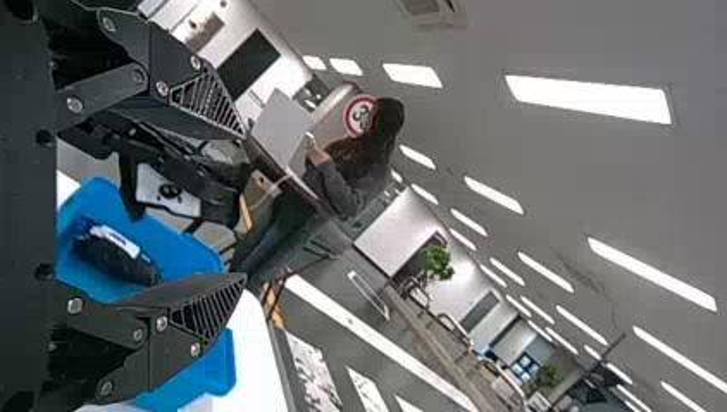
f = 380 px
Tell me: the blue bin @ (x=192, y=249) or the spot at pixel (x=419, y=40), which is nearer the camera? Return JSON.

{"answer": "blue bin @ (x=192, y=249)"}

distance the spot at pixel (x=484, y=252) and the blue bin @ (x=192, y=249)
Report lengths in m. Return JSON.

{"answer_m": 7.80}

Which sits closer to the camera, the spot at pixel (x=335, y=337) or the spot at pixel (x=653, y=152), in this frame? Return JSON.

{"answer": "spot at pixel (x=653, y=152)"}

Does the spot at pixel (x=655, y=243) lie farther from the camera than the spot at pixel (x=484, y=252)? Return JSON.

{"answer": false}

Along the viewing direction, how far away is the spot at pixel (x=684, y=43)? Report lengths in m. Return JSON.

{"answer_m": 1.78}

